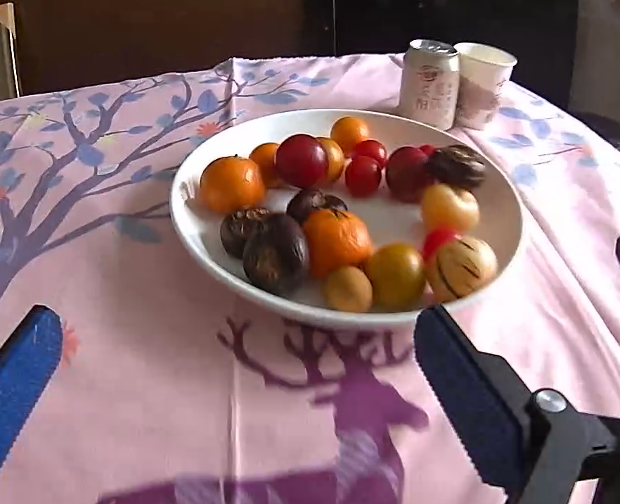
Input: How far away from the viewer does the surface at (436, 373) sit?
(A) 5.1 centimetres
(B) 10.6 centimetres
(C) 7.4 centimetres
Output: (B) 10.6 centimetres
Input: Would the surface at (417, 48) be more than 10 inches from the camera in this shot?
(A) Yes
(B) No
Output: (A) Yes
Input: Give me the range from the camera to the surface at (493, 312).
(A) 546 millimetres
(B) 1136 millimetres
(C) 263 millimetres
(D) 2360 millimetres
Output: (C) 263 millimetres
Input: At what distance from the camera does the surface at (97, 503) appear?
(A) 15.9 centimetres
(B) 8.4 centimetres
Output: (A) 15.9 centimetres
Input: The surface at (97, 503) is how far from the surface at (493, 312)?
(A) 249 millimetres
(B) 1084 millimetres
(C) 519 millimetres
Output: (A) 249 millimetres
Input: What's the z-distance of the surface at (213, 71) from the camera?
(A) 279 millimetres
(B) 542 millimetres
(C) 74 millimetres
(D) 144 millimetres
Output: (B) 542 millimetres
